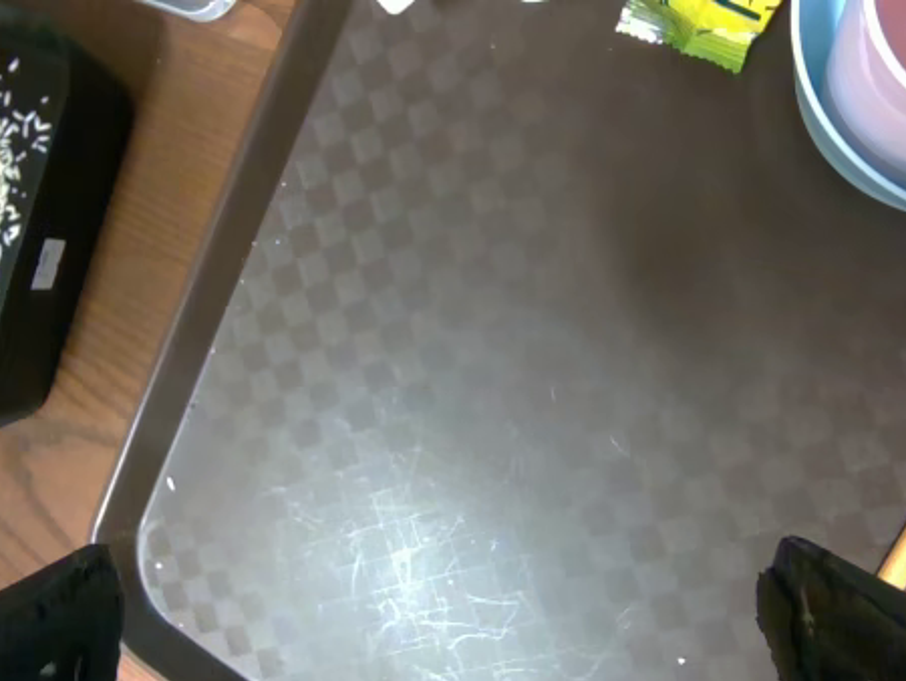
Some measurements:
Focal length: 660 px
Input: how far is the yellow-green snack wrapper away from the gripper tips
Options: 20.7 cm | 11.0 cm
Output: 20.7 cm
